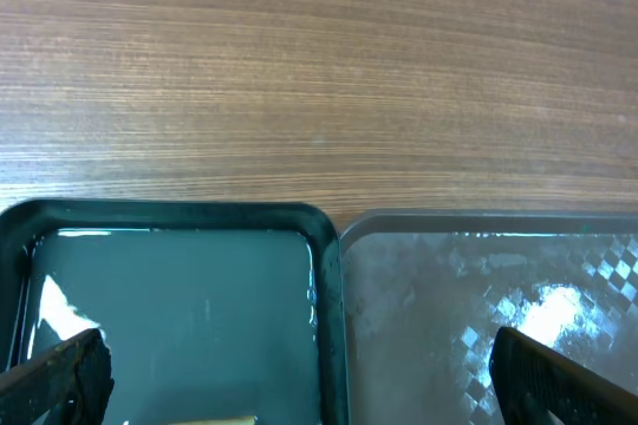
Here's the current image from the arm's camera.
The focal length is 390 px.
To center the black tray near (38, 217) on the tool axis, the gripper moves 0.154 m to the left and 0.029 m down.
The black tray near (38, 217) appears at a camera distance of 0.224 m.
